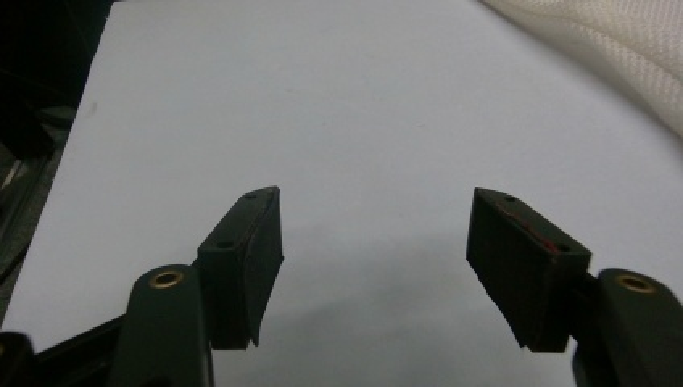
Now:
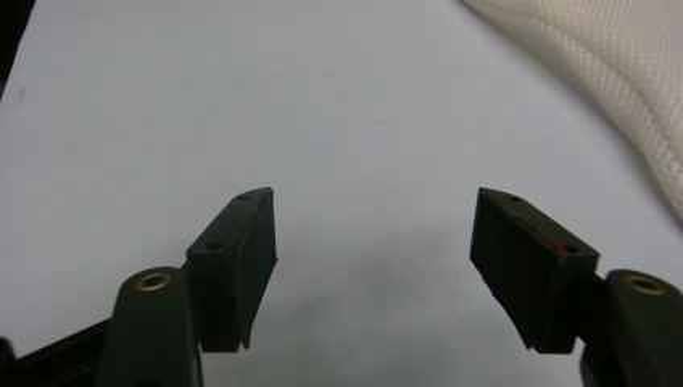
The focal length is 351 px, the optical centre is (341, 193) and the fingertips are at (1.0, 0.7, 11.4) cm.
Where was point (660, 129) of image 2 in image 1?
out of view
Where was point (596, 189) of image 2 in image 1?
[646, 188]
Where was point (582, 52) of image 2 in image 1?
[626, 52]
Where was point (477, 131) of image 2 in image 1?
[517, 133]
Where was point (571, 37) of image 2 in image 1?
[613, 38]
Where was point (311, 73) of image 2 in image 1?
[351, 82]
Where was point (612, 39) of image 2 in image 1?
[659, 37]
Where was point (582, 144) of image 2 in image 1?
[629, 143]
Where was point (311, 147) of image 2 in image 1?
[350, 151]
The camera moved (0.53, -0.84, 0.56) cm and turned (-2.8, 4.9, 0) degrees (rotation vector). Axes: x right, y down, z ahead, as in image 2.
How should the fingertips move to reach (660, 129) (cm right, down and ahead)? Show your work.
Match in image 1: out of view, so can't triangulate
Depth by eye ≈ 17.0 cm
Right of the camera = (x - centre x) · depth / focal length = (660 - 341) · 17.0 / 351 = 15.5 cm
Down from the camera = (y - centre y) · depth / focal length = (129 - 193) · 17.0 / 351 = -3.1 cm
Offset = (right, down, depth) - fingertips = (15.5, -3.1, 17.0) - (1.0, 0.7, 11.4) = (14.5, -3.8, 5.6) cm
Would the fingertips close on that exact spot? no
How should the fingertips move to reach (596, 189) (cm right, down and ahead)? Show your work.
Match in image 1: (646, 188)
Lens distortion: small
Without the rotation = (646, 188) rotated by (2.8, -4.9, 0) degrees = (597, 172)
Disparity in y = 172 - 189 = -17 px
Pixels from centre = 172 - 193 = -21 px
Depth = (focal length · move down - pixels from centre · move ahead) / disparity = (351 · (-0.84) - (-21) · 0.56) / (-17) = (-294.84 - (-11.76)) / (-17) = -283.08 / (-17) = 16.7 cm
Right of the camera = (x - centre x) · depth / focal length = (596 - 341) · 16.7 / 351 = 12.1 cm
Down from the camera = (y - centre y) · depth / focal length = (189 - 193) · 16.7 / 351 = -0.2 cm
Offset = (right, down, depth) - fingertips = (12.1, -0.2, 16.7) - (1.0, 0.7, 11.4) = (11.1, -0.9, 5.3) cm
Would the fingertips close on that exact spot? no
